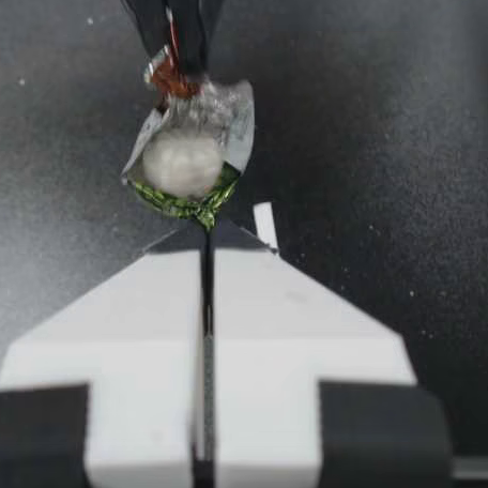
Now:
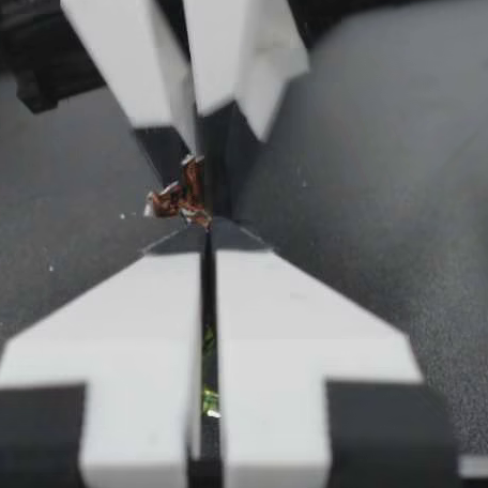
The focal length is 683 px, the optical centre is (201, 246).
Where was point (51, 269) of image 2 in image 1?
[23, 82]
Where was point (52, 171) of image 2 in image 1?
out of view
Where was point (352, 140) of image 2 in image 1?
out of view
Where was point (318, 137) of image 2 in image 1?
out of view
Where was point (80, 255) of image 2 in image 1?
[51, 66]
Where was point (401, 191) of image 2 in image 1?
out of view
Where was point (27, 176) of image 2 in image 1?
out of view
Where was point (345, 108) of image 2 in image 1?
out of view
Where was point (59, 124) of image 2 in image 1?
out of view
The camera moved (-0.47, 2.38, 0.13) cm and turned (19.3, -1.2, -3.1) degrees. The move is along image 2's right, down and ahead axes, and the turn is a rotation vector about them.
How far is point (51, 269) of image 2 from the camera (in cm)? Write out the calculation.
Match in image 1: (23, 82)
Lens distortion: small
Without the rotation = (23, 82) rotated by (-19.3, 1.2, 3.1) degrees = (45, 307)
Shift in y = 307 - 269 = 38 px
Pixels from centre = 307 - 246 = 61 px
Depth = (focal length * move down - pixels from centre * move ahead) / shift = (683 * 2.38 - 61 * 0.13) / 38 = (1625.54 - 7.93) / 38 = 1617.61 / 38 = 42.6 cm
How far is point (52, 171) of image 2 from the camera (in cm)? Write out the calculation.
Match in image 1: out of view, so can't triangulate
Estimated depth ~ 48.8 cm
